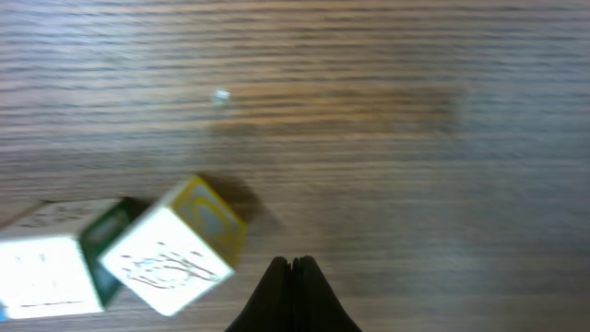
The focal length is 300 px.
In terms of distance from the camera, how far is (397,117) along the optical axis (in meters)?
0.108

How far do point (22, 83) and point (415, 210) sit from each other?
0.494ft

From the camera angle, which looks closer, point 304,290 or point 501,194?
point 304,290

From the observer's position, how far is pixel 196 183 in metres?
0.109

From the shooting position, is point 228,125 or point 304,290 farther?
point 228,125

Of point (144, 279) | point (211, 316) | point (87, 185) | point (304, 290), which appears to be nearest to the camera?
point (304, 290)

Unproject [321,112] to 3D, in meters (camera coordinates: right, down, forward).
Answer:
(0.009, -0.019, 0.107)

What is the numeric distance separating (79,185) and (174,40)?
6.7 cm

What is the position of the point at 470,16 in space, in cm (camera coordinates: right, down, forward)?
(5.8, -5.0, 9.8)

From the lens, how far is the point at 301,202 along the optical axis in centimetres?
11.8

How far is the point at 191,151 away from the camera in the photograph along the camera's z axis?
111 mm

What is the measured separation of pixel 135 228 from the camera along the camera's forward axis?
3.54 inches

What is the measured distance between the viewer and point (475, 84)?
0.105 meters

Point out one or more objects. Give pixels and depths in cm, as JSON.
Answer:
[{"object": "green-sided wooden cube", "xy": [55, 258], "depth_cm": 9.0}]

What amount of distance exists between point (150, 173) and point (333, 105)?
2.87 inches

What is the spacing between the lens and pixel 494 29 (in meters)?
0.099

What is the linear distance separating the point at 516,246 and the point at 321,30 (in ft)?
0.394

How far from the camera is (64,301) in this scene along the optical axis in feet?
0.311
